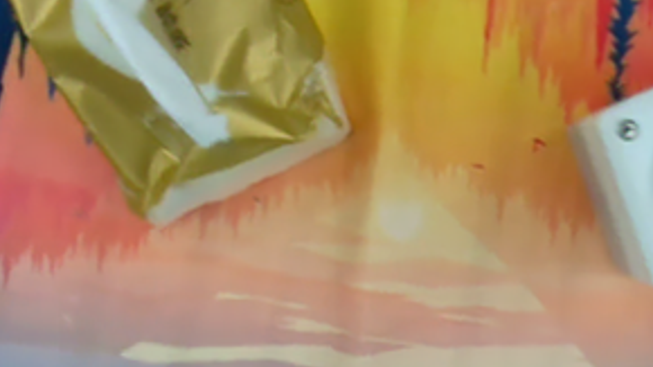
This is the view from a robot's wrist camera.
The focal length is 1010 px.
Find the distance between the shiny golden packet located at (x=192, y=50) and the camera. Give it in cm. Roughly 37.8 centimeters
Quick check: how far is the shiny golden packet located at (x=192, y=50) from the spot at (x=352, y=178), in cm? Roughly 9.4 centimeters
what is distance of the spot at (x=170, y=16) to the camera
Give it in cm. Roughly 38.0 centimeters
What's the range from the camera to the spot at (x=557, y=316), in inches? Roughly 17.0 inches
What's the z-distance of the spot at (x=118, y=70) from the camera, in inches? Roughly 15.5 inches
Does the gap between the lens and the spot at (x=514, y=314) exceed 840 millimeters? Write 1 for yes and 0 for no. 0
